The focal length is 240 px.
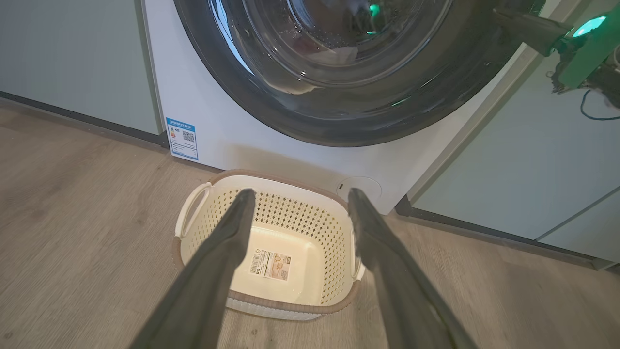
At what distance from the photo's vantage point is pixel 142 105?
533 mm

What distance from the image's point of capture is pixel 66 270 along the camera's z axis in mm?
419

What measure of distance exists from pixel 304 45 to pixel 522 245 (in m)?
0.90

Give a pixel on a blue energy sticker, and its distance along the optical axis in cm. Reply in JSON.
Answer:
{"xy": [182, 138], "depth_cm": 58.2}

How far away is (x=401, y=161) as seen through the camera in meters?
0.53

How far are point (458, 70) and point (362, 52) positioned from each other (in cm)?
14.8

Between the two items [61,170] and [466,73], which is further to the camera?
[61,170]

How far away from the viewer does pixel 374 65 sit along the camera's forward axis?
15.52 inches

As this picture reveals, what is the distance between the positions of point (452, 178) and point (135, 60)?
71.8 cm

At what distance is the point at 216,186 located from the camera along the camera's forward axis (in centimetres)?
46.0

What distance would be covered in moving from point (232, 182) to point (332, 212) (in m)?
0.21

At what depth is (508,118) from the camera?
1.410 ft

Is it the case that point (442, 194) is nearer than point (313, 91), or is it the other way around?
point (313, 91)

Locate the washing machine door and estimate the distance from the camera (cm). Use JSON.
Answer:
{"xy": [338, 124], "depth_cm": 43.7}

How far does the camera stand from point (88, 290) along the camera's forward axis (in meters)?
0.41

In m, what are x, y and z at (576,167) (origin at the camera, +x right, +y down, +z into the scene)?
(0.577, 0.004, 0.486)

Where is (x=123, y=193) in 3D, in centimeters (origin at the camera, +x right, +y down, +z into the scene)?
(-44.2, 6.4, 56.2)

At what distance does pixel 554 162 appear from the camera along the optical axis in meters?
0.48

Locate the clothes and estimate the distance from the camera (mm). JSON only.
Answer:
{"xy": [334, 56], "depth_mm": 407}

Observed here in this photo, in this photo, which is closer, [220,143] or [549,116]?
[549,116]
